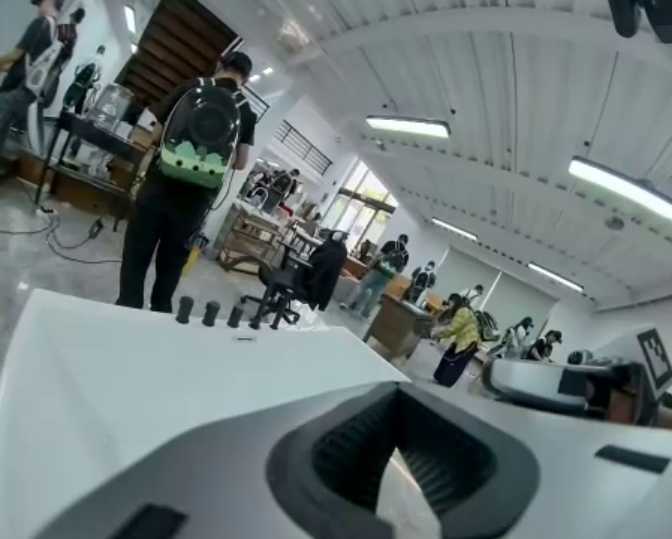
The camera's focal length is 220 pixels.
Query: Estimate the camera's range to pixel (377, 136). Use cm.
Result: 316.9
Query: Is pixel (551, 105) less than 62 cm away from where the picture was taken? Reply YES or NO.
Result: NO
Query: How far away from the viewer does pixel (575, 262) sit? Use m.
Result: 2.526
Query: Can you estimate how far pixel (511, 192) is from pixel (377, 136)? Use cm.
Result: 212.5
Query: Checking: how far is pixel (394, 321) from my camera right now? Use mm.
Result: 2358
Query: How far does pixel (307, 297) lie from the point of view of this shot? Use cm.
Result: 202.6
